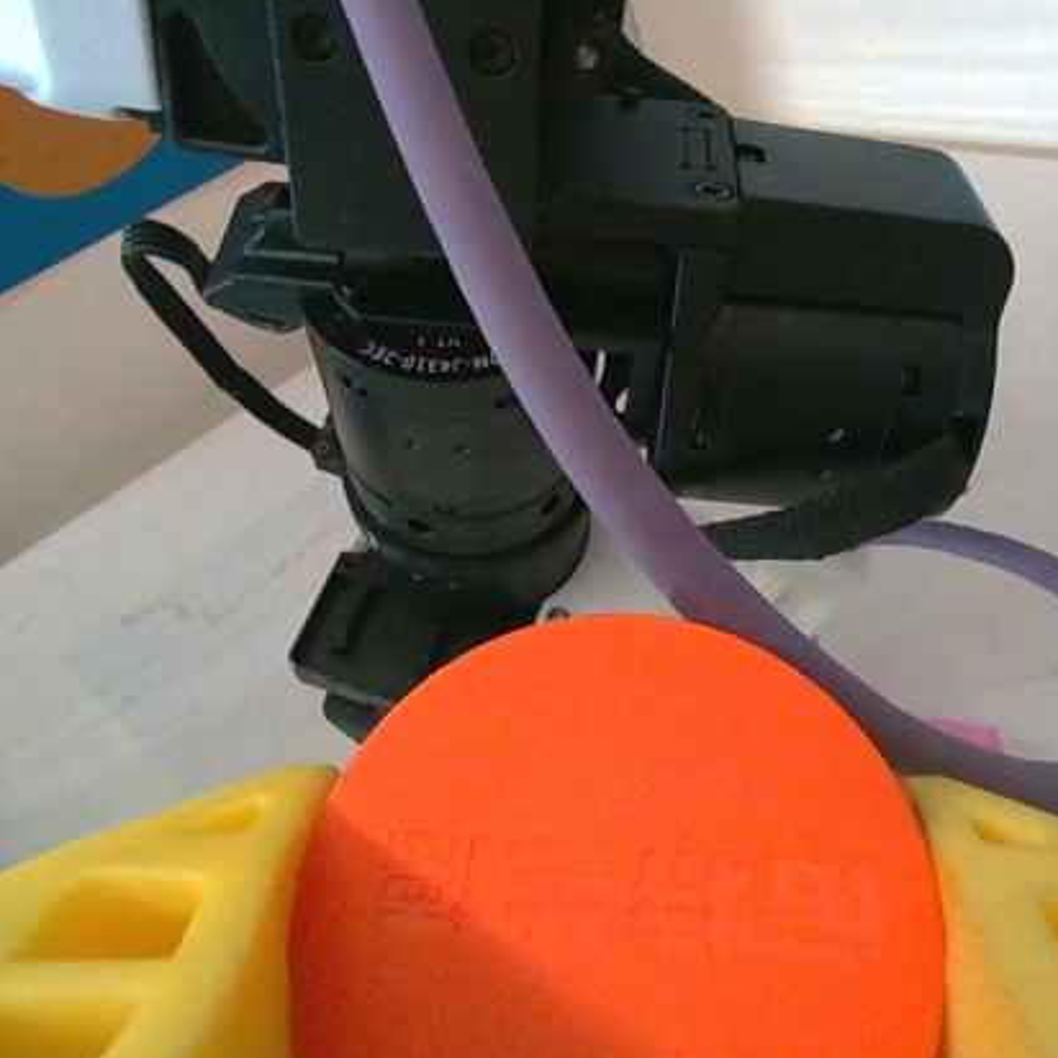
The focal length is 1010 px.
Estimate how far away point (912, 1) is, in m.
0.664
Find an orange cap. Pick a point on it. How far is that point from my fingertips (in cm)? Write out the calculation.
Where the fingertips would meet: pixel (623, 830), depth ≈ 9.4 cm
Orange cap: pixel (617, 856), depth ≈ 7.4 cm
Ahead = object depth - fingertip depth = 7.4 - 9.4 = -2.0 cm
Right of the fingertips ≈ -0.1 cm
Down from the fingertips ≈ -0.5 cm
Distance = √(ahead² + right² + down²) = √((-2.0)² + (-0.1)² + (-0.5)²) = 2.1 cm
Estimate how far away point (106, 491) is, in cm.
73.6
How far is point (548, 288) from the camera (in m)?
0.175
